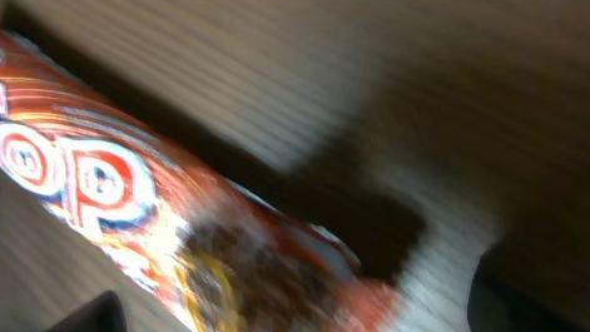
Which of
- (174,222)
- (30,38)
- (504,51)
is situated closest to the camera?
(504,51)

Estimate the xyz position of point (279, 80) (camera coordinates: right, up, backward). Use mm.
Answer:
(-4, 22, -106)

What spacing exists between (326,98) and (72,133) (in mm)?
75

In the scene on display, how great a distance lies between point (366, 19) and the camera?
0.312 feet

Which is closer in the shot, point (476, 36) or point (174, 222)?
point (476, 36)

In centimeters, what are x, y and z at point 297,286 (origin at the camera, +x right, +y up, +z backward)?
(0.1, -2.8, -9.5)

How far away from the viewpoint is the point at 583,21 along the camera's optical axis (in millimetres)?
79

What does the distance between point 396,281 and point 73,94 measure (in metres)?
0.108

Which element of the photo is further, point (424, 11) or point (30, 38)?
point (30, 38)

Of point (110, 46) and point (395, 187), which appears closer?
point (395, 187)

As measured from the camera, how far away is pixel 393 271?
105 mm

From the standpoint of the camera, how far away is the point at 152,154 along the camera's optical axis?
0.371ft

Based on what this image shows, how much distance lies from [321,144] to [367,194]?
0.057 ft

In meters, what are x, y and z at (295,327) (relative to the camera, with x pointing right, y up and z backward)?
(0.000, -0.037, -0.093)

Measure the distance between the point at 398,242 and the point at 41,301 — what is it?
0.155m

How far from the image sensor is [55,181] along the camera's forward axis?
12.1 cm

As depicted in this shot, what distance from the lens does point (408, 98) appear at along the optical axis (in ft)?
0.311

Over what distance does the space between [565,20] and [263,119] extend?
7.0 cm

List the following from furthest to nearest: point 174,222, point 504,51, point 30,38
point 30,38
point 174,222
point 504,51

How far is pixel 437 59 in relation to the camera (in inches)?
3.57

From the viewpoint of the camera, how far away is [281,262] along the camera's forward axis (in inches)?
3.88

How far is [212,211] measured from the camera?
0.352 ft

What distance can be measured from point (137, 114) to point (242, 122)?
38 mm
